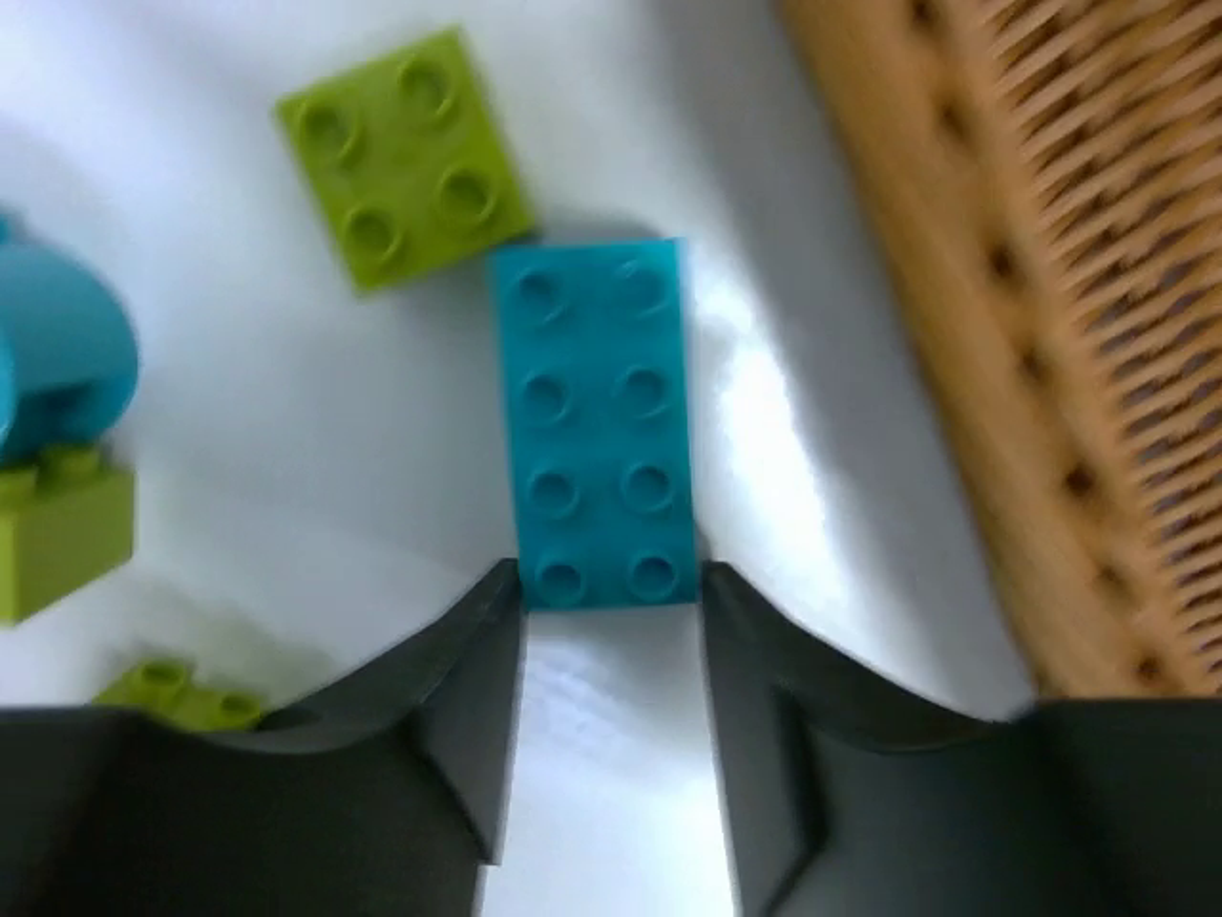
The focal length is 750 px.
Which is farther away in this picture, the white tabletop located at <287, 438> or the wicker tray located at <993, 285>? the white tabletop
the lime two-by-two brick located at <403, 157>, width 0.030 m
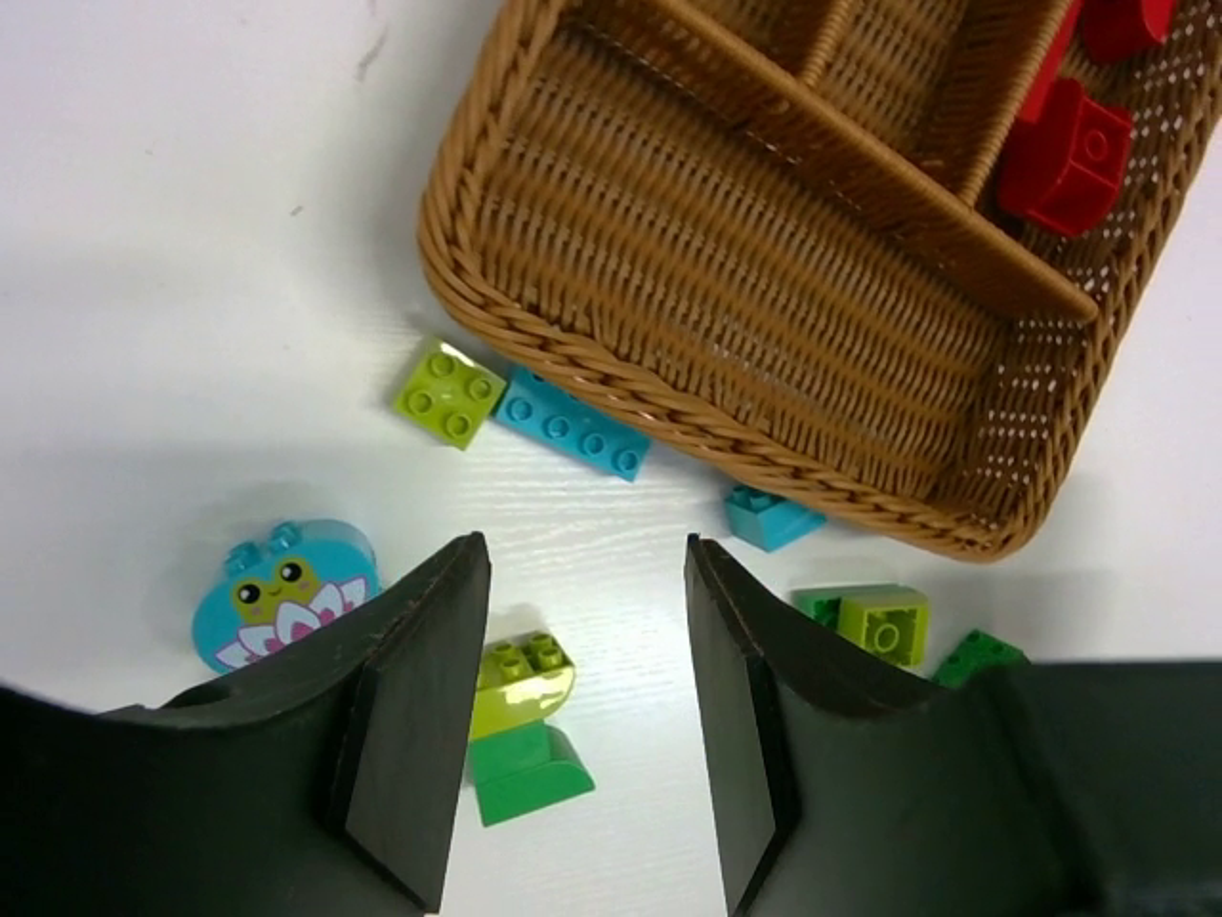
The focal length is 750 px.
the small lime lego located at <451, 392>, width 0.034 m
